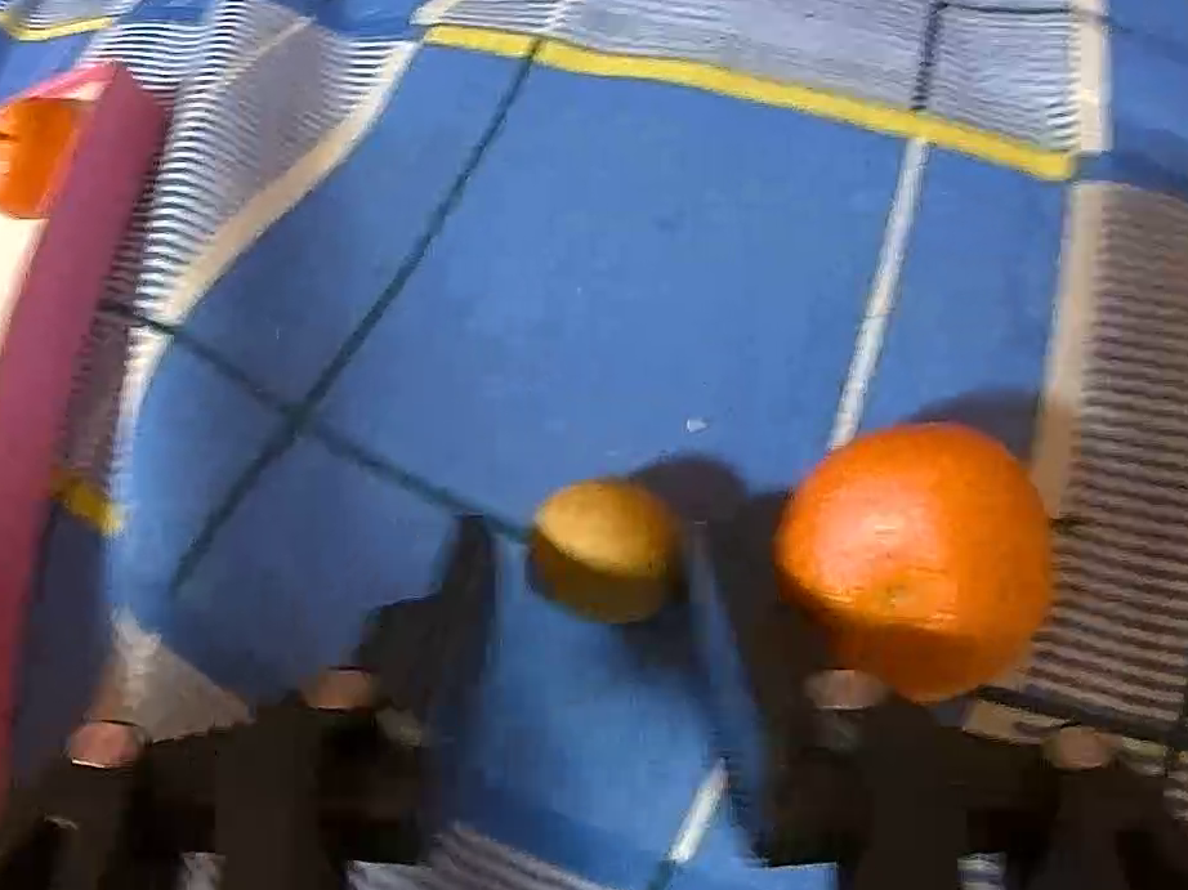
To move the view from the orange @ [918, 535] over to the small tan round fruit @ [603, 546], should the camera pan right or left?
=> left
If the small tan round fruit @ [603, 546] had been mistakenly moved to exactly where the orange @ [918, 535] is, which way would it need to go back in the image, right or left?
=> left
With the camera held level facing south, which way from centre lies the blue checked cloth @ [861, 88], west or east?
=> west
